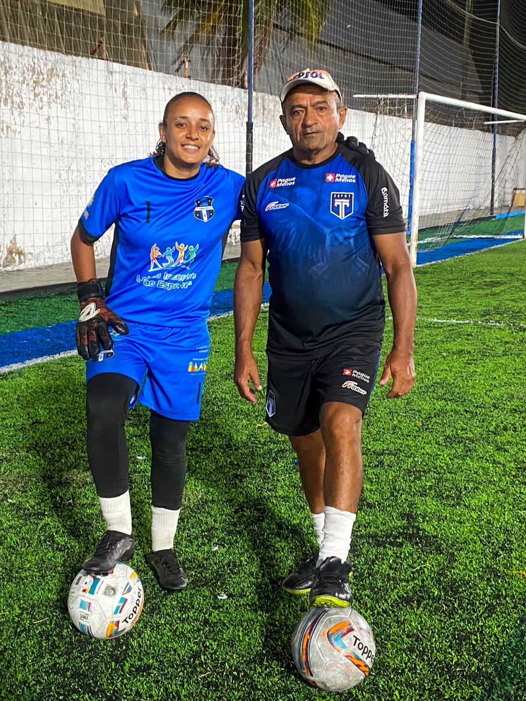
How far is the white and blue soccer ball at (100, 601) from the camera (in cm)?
263.3
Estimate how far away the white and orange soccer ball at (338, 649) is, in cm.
231.6
